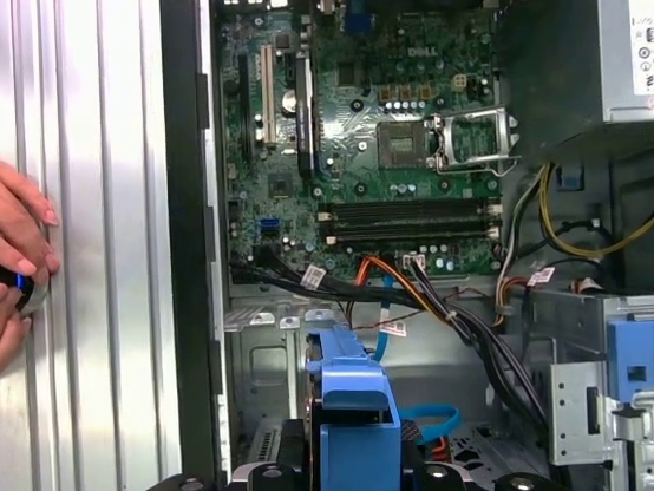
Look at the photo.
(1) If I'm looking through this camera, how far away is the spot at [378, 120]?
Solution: It's 0.426 meters away.
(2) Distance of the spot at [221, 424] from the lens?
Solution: It's about 0.266 meters away.
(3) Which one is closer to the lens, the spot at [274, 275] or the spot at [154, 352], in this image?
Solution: It's the spot at [274, 275].
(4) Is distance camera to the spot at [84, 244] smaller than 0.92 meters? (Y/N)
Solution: Y
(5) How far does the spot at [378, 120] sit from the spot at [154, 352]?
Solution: Just about 0.298 meters.
